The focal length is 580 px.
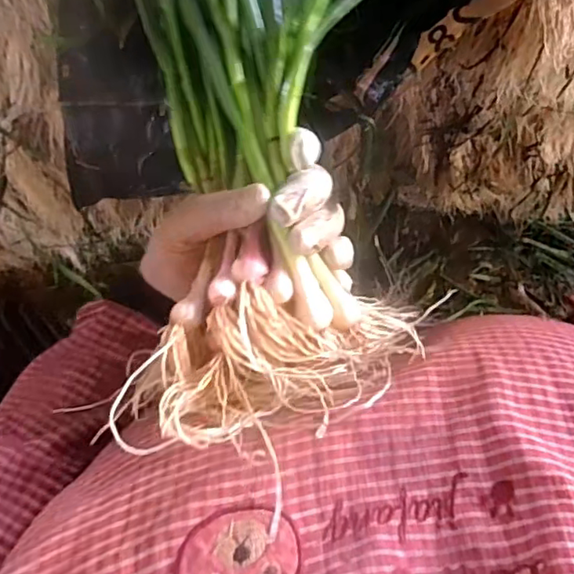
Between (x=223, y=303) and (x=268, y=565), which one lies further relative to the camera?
(x=223, y=303)

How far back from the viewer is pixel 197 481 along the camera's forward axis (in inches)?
9.67

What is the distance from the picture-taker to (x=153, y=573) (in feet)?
0.763

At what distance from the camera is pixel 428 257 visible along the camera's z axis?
33.50 inches

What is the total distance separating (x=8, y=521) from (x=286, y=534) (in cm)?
14.7

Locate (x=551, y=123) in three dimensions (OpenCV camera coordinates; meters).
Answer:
(0.306, -0.190, 0.618)

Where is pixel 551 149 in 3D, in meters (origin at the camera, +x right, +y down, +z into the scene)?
(0.316, -0.166, 0.646)

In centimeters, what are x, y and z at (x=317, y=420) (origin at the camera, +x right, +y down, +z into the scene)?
(1.5, 5.3, 25.8)

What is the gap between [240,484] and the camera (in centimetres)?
24.3

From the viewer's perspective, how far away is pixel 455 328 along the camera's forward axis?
12.15 inches

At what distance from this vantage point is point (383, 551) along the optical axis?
0.226 m

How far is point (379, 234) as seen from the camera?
85.7 centimetres

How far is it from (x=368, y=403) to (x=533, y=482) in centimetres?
7.0

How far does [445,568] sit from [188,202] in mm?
200

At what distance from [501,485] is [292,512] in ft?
0.267

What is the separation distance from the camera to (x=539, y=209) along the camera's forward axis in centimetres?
81.1

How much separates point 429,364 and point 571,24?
33.6cm

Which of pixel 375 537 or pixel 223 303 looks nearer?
pixel 375 537

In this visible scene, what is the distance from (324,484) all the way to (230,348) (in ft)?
0.234

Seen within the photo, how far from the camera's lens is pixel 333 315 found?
0.294 m
